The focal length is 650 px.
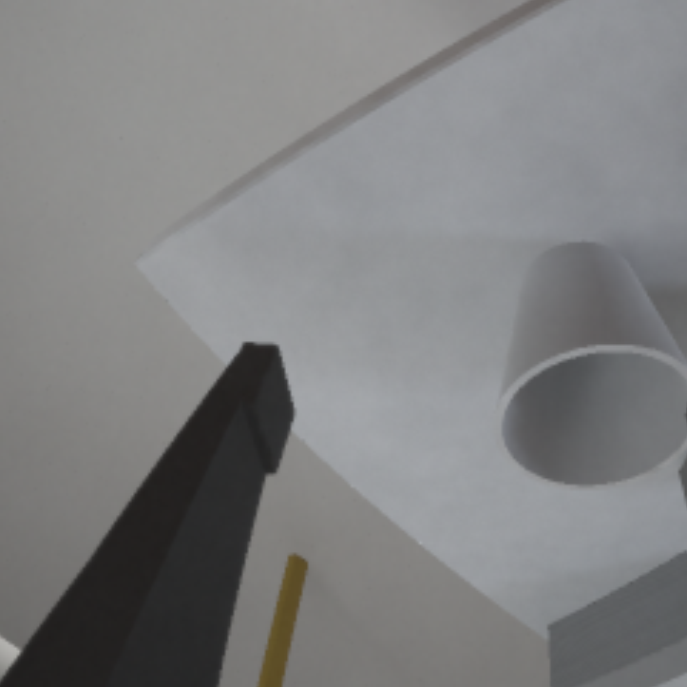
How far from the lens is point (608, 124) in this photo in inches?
8.90

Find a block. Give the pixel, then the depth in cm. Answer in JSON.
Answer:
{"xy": [645, 631], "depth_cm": 39.1}

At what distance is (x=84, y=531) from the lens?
7.548 feet

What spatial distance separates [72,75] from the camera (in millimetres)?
1148

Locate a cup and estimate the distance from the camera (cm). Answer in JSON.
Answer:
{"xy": [591, 394], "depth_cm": 26.6}

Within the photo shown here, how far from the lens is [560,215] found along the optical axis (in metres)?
0.256

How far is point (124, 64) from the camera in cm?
111.0

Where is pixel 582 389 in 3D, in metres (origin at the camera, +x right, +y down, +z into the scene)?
(0.102, 0.022, 0.269)

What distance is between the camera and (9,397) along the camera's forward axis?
1.867m

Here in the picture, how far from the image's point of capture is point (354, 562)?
2.011 meters

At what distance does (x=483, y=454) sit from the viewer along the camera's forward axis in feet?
1.177
